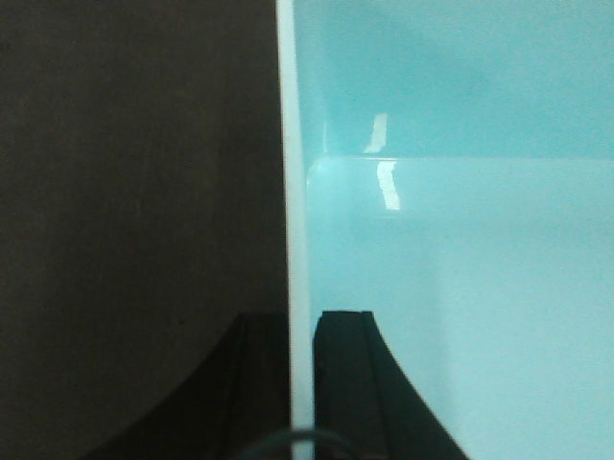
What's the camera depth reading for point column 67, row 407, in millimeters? Its depth is about 263 millimeters.
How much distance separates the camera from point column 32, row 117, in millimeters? Looks like 348 millimeters.
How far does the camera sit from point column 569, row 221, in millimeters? I'd say 212 millimeters.
